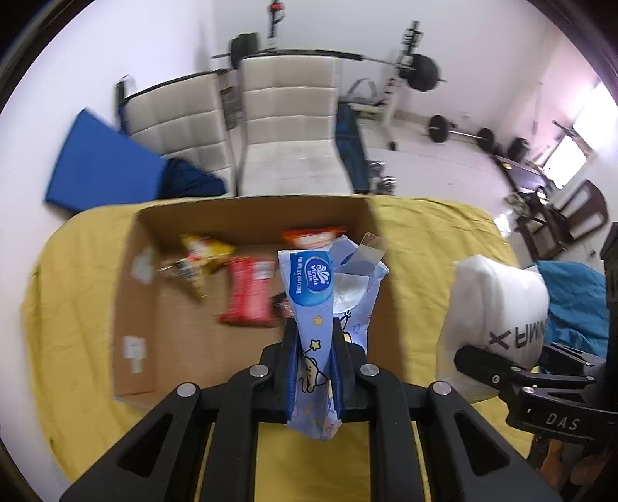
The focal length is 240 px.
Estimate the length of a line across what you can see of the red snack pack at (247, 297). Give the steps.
Actual size ~ 10.0 cm
Edges: (246, 326), (249, 256)
Size in pixels = sqrt((249 - 246)**2 + (326 - 256)**2) = 70 px
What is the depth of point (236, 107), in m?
1.532
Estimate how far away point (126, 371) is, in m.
0.202
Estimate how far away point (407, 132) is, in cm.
187.7
